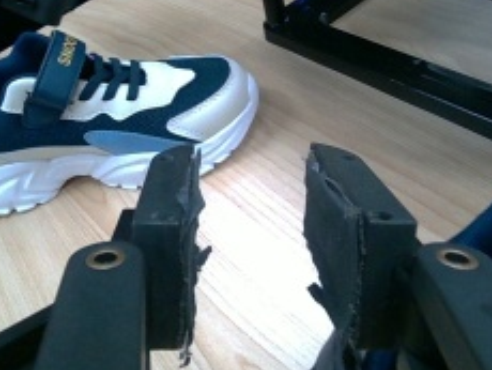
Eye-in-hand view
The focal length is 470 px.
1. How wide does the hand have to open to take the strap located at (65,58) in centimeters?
1.9
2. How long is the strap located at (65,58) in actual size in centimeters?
5.7
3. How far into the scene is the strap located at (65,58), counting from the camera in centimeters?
26.8
